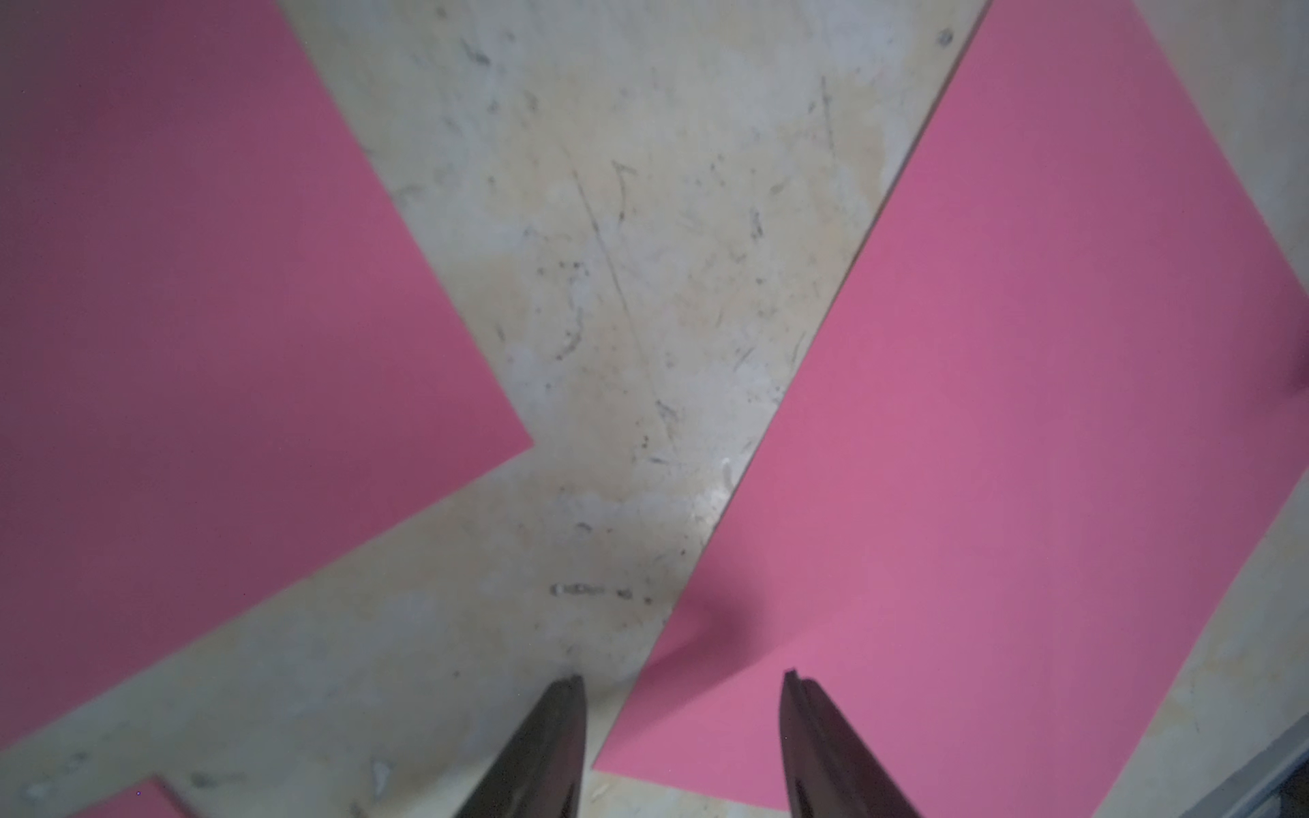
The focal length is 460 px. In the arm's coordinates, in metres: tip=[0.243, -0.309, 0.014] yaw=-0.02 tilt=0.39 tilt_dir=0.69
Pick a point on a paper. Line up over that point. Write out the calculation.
Paper: pixel (1033, 455)
Where the gripper would land: (661, 673)
Offset right in the image ≈ 0.097 m
Offset up in the image ≈ 0.038 m
Image right, in the arm's axes = (cos(yaw), sin(yaw)) = (cos(-0.02), sin(-0.02)) = (1.000, -0.020)
Image up, in the arm's axes = (-sin(yaw), cos(yaw)) = (0.020, 1.000)
Move = offset right · image right + offset up · image up = 0.097 · (1.000, -0.020) + 0.038 · (0.020, 1.000) = (0.098, 0.036) m
New position = tip + move = (0.243, -0.309) + (0.098, 0.036) = (0.341, -0.273) m
Length of the move = √(0.098² + 0.036²) = 0.104 m
Lined up already (within 0.02 m)? 0.104 ≥ 0.02, so no
